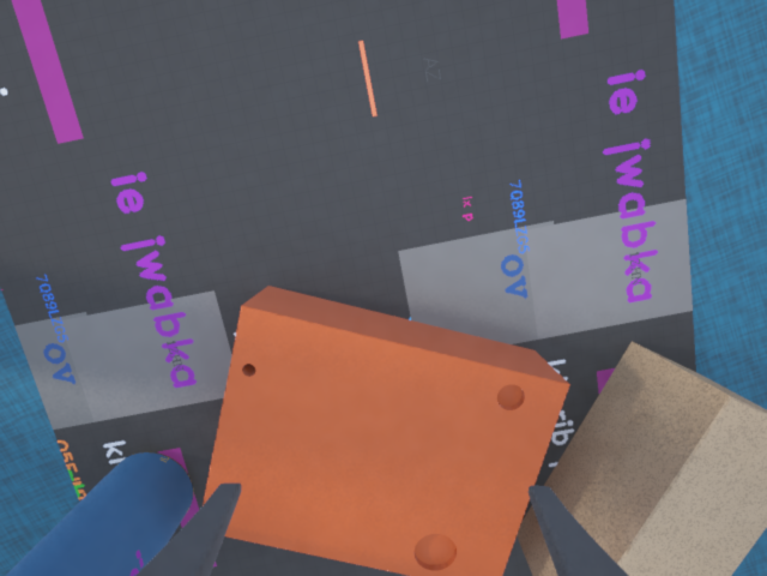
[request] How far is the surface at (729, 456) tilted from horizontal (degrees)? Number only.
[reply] 0
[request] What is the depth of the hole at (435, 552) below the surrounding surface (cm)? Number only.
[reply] 0.4
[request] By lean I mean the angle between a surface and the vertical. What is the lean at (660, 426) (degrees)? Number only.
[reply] 0
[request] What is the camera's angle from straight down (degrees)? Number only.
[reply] 11
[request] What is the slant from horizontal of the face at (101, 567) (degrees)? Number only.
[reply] 90
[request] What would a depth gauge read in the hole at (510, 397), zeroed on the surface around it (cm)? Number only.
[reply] 0.4
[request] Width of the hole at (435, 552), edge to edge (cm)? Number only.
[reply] 2.3
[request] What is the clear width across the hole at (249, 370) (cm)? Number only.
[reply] 0.7
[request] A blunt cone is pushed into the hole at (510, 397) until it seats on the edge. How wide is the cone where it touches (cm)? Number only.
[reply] 1.4
